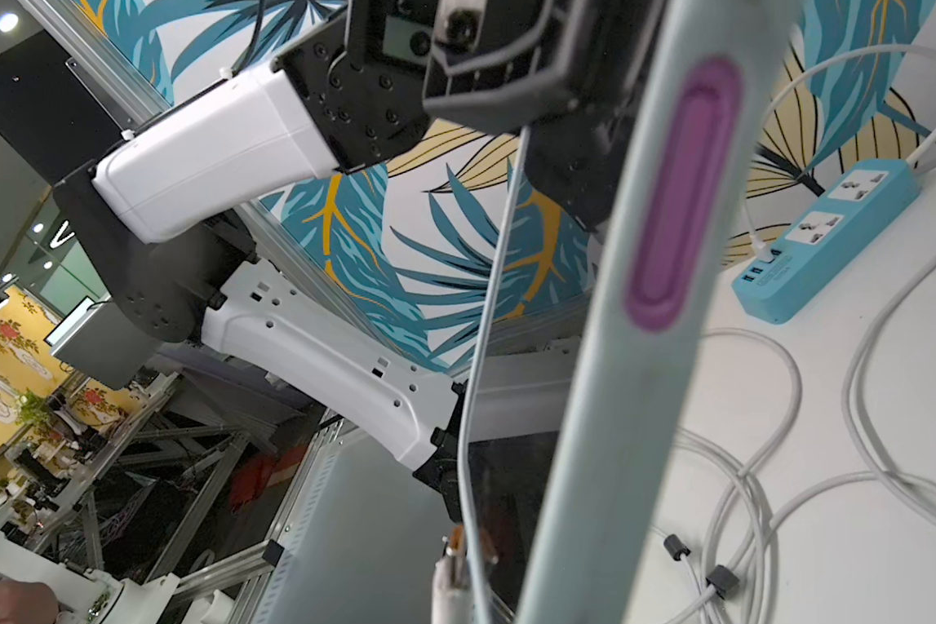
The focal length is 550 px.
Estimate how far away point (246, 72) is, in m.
0.290
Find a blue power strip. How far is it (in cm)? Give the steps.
Location: (854, 210)
Opposite edges: (803, 214), (849, 261)
Span in the image = sqrt((849 - 803)^2 + (261 - 214)^2) = 66 px
Real span: about 5.4 cm
Distance = focal length * real span / span in the image = 550 * 5.4 / 66 = 45.0 cm
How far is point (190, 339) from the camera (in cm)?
40.8
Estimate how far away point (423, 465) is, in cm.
42.9
